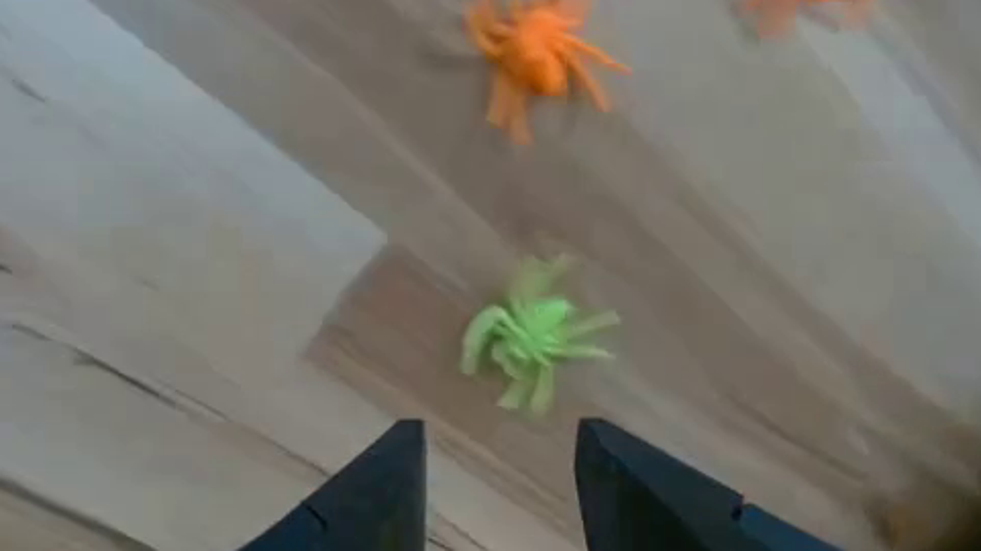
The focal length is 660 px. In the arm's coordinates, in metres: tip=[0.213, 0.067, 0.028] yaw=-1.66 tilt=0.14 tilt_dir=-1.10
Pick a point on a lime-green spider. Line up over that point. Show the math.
Lime-green spider: at (525, 331)
Where the gripper would land: (471, 360)
Offset right in the image: about 0.013 m
Offset up in the image: about 0.006 m
Image right, in the arm's axes = (cos(yaw), sin(yaw)) = (cos(-1.66), sin(-1.66)) = (-0.089, -0.996)
Image up, in the arm's axes = (-sin(yaw), cos(yaw)) = (0.996, -0.089)
Move = offset right * image right + offset up * image up = 0.013 * (-0.089, -0.996) + 0.006 * (0.996, -0.089) = (0.005, -0.013) m
Target = tip + move = (0.213, 0.067) + (0.005, -0.013) = (0.218, 0.054) m
Length of the move = sqrt(0.005^2 + (-0.013)^2) = 0.014 m
Lined up before the move (within 0.02 m)? 0.014 < 0.02, so yes
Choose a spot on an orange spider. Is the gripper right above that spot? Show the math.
Orange spider: at (525, 43)
Where the gripper would land: (471, 360)
Offset right in the image: about 0.010 m
Offset up in the image: about 0.066 m
Image right, in the arm's axes = (cos(yaw), sin(yaw)) = (cos(-1.66), sin(-1.66)) = (-0.089, -0.996)
Image up, in the arm's axes = (-sin(yaw), cos(yaw)) = (0.996, -0.089)
Move = offset right * image right + offset up * image up = 0.010 * (-0.089, -0.996) + 0.066 * (0.996, -0.089) = (0.065, -0.016) m
Target = tip + move = (0.213, 0.067) + (0.065, -0.016) = (0.278, 0.051) m
Length of the move = sqrt(0.065^2 + (-0.016)^2) = 0.067 m
Lined up (within 0.02 m)? 0.067 >= 0.02, so no
